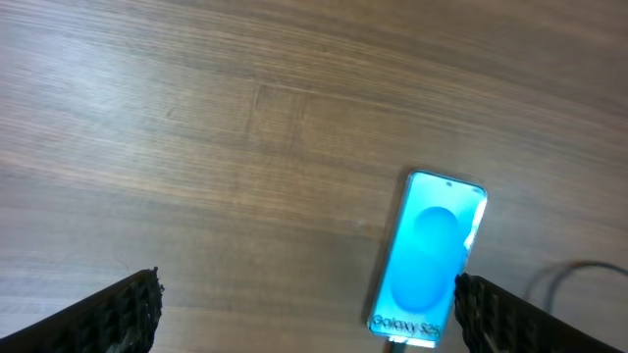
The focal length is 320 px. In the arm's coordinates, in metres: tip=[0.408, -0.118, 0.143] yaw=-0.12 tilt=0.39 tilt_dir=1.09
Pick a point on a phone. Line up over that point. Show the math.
Phone: pixel (444, 201)
Where the gripper would land: (284, 201)
Gap right in the picture ≈ 0.133 m
Gap up in the picture ≈ -0.001 m
Picture right, in the arm's axes = (cos(yaw), sin(yaw)) = (cos(-0.12), sin(-0.12)) = (0.993, -0.120)
Picture up, in the arm's axes = (-sin(yaw), cos(yaw)) = (0.120, 0.993)
Move = gap right · picture right + gap up · picture up = 0.133 · (0.993, -0.120) + (-0.001) · (0.120, 0.993) = (0.132, -0.017) m
Goal = tip + move = (0.408, -0.118) + (0.132, -0.017) = (0.540, -0.135) m
Distance to move = √(0.132² + (-0.017)²) = 0.133 m
Lined up before moving (within 0.02 m)? 0.133 ≥ 0.02, so no
